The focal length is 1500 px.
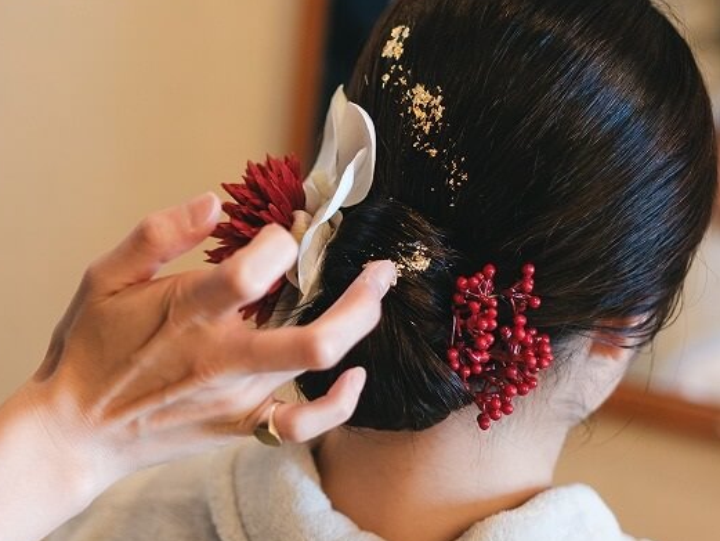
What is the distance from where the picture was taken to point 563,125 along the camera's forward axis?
929 mm

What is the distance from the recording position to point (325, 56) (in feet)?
6.46

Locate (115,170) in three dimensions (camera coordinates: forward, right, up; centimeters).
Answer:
(211, -35, 14)

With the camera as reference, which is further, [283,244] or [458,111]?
[458,111]

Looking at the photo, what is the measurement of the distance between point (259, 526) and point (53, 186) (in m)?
1.17

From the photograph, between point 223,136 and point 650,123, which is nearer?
point 650,123

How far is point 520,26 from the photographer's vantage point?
943 millimetres

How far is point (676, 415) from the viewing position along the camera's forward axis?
193 centimetres

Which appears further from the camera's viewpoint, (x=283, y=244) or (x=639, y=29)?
(x=639, y=29)

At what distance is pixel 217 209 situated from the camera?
0.84m

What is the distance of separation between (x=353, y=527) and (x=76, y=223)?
120 centimetres

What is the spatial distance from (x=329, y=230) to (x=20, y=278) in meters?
1.34

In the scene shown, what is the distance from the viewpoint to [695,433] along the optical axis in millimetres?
1931

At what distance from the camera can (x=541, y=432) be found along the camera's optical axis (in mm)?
1061

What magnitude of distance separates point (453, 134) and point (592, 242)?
0.11m

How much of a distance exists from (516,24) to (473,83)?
0.05 m

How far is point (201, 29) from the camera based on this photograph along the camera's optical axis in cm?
205

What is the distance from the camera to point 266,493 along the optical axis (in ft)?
3.50

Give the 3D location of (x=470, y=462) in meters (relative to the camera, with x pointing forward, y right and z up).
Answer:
(1.04, 0.07, -0.13)

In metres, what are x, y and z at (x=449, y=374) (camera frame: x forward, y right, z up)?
(0.93, 0.05, -0.06)

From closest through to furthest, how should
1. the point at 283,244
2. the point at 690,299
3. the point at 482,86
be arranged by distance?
the point at 283,244, the point at 482,86, the point at 690,299

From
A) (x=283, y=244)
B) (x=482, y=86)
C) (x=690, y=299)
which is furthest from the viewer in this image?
(x=690, y=299)

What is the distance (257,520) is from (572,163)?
34 cm
